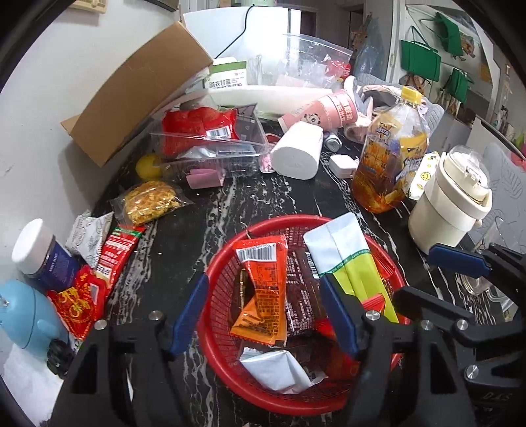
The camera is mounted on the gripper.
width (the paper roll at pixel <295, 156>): 3.0 in
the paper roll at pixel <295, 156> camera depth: 12.2 in
